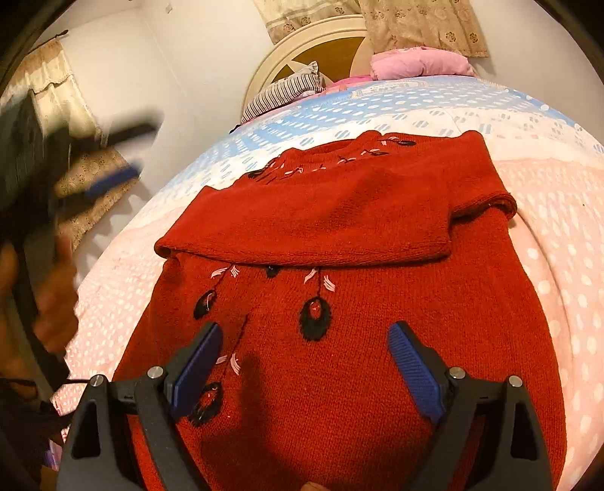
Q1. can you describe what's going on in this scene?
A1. a red knitted garment is spread out on a bed with its upper part folded over, and gripper jaws are in front of it. a hand holding another dark gripper is blurry on the left. pillows, a curved headboard and patterned curtains are in the background.

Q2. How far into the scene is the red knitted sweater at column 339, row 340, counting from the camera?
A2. 115 millimetres

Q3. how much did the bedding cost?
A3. can't tell from a photo

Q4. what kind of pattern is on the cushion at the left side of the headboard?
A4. it has dark and light stripes.

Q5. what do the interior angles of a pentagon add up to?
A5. 540 degrees

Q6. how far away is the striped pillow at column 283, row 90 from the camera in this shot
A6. 1234 millimetres

